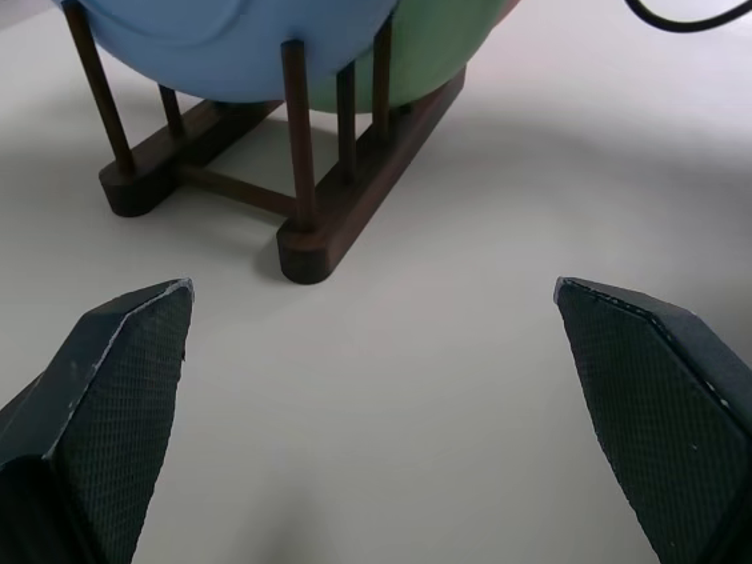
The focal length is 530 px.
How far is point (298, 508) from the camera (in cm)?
14.5
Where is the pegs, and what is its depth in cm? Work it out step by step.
Pixel: (295, 130)
Endpoints: (292, 39), (306, 230)
Size in the image = √((306 - 292)² + (230 - 39)²) = 192 px
Physical size ≈ 7.3 cm
Distance from the camera = focal length · physical size / size in the image = 530 · 7.3 / 192 = 20.2 cm
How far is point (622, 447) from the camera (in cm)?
7.9
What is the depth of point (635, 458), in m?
0.076
